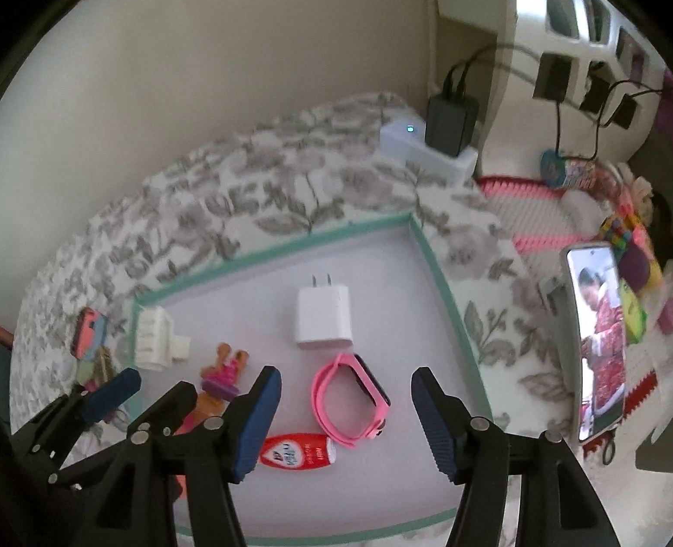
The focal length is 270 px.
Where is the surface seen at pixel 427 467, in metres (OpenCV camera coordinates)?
(0.065, 0.138, 0.146)

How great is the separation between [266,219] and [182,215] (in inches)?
5.33

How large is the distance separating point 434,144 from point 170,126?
46.4 centimetres

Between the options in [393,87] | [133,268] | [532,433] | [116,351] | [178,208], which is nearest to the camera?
[532,433]

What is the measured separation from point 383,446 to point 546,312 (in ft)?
0.607

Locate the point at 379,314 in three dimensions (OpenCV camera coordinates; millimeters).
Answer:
(34, 32, 211)

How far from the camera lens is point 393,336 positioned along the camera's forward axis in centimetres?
20.0

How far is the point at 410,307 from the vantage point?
20.9 cm

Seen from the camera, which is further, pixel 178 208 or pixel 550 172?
pixel 178 208

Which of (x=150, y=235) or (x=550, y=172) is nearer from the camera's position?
(x=550, y=172)

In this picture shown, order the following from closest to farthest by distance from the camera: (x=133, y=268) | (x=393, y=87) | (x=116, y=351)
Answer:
(x=116, y=351) → (x=133, y=268) → (x=393, y=87)

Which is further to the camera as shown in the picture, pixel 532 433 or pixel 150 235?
pixel 150 235

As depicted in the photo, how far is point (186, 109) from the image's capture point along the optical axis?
367mm

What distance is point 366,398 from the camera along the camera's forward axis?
0.588 ft

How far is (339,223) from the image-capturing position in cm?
26.5

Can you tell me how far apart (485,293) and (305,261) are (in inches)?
6.45

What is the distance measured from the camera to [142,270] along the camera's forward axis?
287mm

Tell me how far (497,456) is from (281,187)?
316 millimetres

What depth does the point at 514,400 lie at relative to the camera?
0.518 feet

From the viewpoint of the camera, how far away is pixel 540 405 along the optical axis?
0.492ft

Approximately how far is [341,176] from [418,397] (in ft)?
0.856

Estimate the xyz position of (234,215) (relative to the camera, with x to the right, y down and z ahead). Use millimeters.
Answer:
(-120, -71, 297)

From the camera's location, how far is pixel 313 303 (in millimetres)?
195
